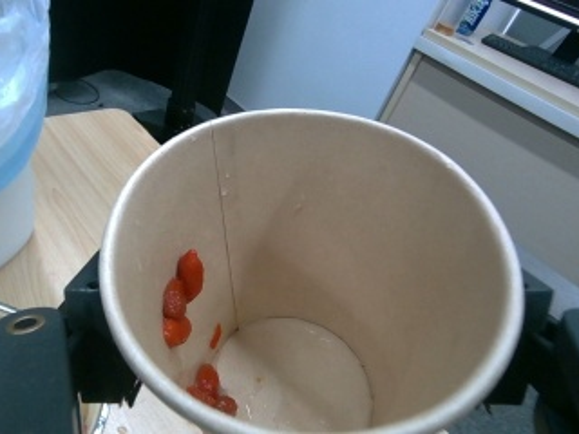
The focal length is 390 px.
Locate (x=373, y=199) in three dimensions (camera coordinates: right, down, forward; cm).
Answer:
(2.2, -0.5, 10.8)

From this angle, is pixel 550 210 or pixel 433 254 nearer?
pixel 433 254

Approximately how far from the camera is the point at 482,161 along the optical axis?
1.29 metres

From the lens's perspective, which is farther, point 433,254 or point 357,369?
point 357,369

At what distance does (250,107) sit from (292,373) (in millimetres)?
1841

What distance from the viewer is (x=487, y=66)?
1.21m

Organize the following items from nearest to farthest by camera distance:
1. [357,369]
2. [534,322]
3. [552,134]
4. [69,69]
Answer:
[534,322], [357,369], [552,134], [69,69]

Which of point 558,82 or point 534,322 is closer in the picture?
point 534,322

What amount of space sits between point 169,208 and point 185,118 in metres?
1.68

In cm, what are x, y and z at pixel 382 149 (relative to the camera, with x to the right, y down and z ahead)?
(2.2, -1.6, 9.7)

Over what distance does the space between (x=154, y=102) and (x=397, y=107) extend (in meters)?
1.09

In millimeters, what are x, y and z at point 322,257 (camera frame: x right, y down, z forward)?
(11, 14, 135)

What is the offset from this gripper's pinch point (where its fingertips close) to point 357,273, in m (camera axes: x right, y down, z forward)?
(0.023, 0.012, 0.016)

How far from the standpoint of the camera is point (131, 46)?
1.68 m

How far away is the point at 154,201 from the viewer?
8.4 cm

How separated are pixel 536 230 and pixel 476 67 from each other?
517 millimetres

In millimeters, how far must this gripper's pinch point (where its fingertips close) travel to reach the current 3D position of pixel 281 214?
15

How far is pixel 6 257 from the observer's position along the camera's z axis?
1.203 feet

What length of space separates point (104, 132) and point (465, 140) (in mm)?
1111

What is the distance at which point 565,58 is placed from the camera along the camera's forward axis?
1522mm

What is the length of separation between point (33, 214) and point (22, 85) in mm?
198

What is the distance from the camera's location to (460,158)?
1.33 meters

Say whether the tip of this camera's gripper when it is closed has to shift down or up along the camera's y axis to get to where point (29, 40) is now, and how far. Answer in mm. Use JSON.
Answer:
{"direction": "up", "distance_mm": 133}

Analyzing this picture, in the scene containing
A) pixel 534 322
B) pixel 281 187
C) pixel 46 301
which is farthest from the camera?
pixel 46 301

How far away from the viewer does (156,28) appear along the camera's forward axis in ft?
5.17

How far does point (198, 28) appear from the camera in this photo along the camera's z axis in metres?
1.43

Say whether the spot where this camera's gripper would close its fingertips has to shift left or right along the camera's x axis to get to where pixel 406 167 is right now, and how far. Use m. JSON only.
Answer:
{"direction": "right", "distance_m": 0.029}
